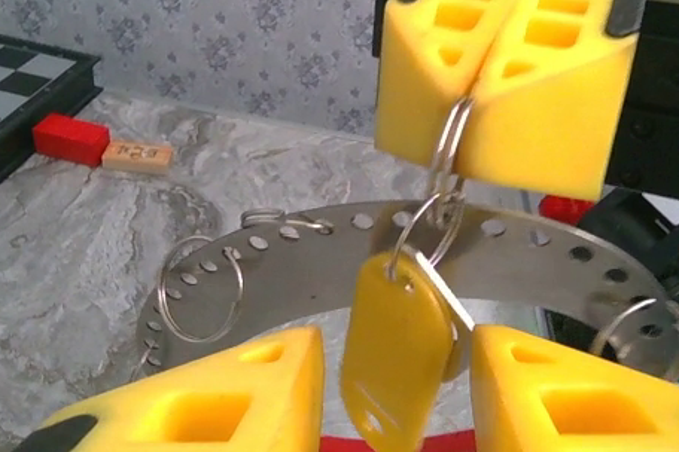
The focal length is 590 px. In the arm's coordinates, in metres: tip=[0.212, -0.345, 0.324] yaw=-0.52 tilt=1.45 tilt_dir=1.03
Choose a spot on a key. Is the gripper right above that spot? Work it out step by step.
Key: pixel (401, 344)
Going straight down, the gripper lands at: (393, 365)
Error right in the picture ≈ 0.001 m
Error up in the picture ≈ 0.004 m
Picture right, in the arm's axes = (cos(yaw), sin(yaw)) = (cos(-0.52), sin(-0.52)) = (0.868, -0.497)
Picture up, in the arm's axes = (-sin(yaw), cos(yaw)) = (0.497, 0.868)
Move = error right × picture right + error up × picture up = 0.001 × (0.868, -0.497) + 0.004 × (0.497, 0.868) = (0.003, 0.003) m
Goal = tip + move = (0.212, -0.345) + (0.003, 0.003) = (0.215, -0.342) m
Length of the move = √(0.003² + 0.003²) = 0.004 m
Lined up (within 0.02 m)? 0.004 < 0.02, so yes
